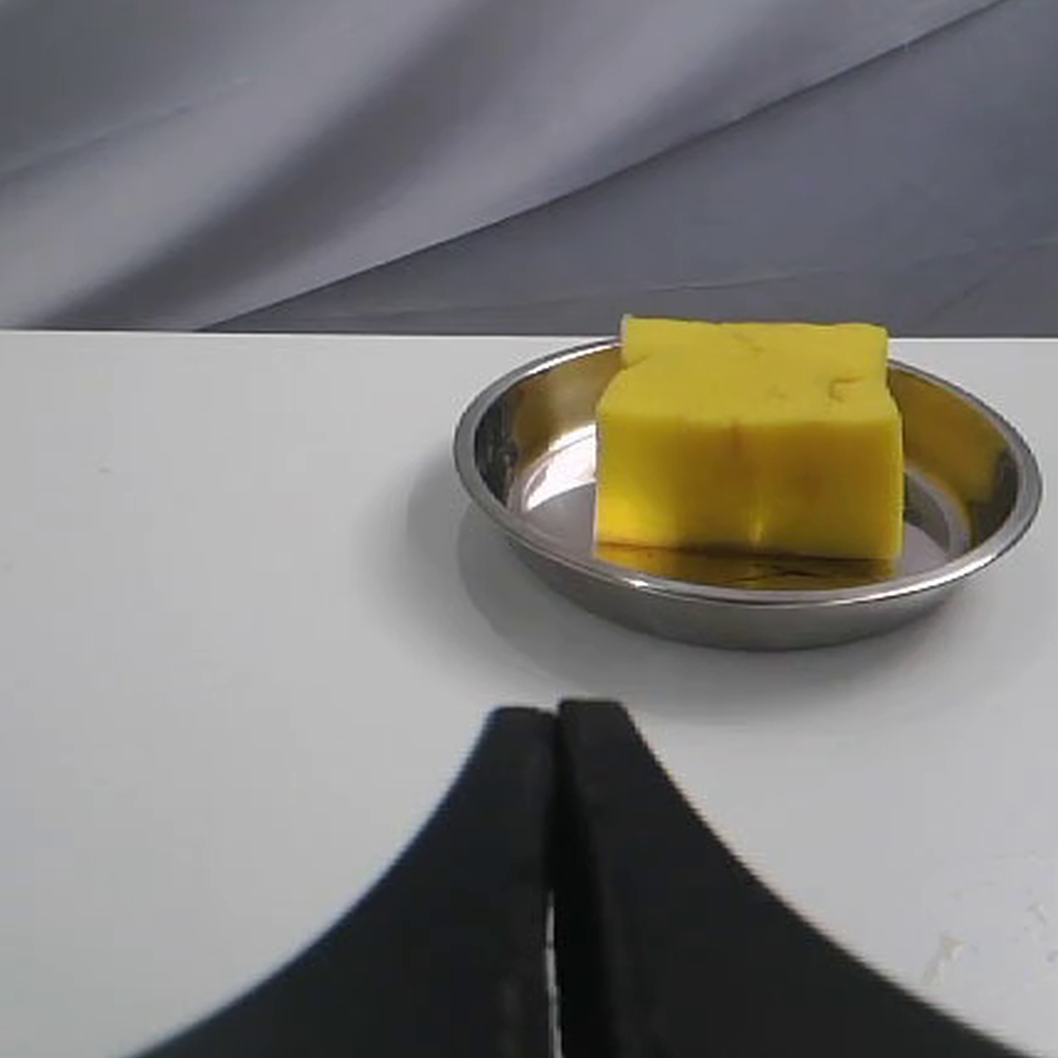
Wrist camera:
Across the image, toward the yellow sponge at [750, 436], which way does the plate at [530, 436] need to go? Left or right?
right
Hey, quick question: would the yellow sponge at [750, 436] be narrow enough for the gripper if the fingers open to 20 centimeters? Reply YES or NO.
YES
